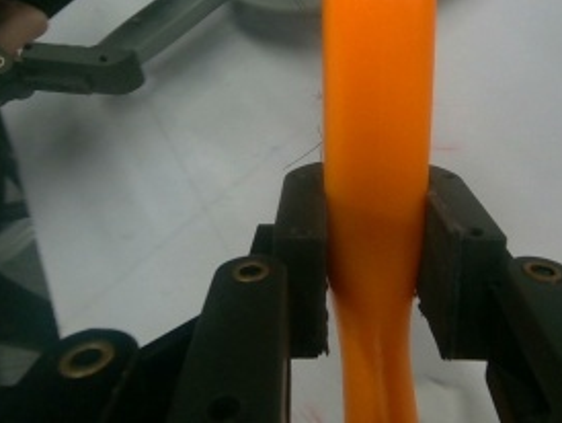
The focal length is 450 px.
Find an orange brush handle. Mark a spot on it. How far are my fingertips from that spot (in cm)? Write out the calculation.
Where the fingertips would meet: pixel (364, 202), depth ≈ 11.2 cm
Orange brush handle: pixel (378, 116), depth ≈ 8.5 cm
Forward = object depth - fingertip depth = 8.5 - 11.2 = -2.7 cm
Right of the fingertips ≈ 0.1 cm
Down from the fingertips ≈ -1.8 cm
Total distance = sqrt(forward^2 + right^2 + down^2) = sqrt((-2.7)^2 + 0.1^2 + (-1.8)^2) = 3.2 cm
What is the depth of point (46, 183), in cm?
28.5
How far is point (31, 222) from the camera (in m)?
0.282
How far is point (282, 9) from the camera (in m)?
0.230
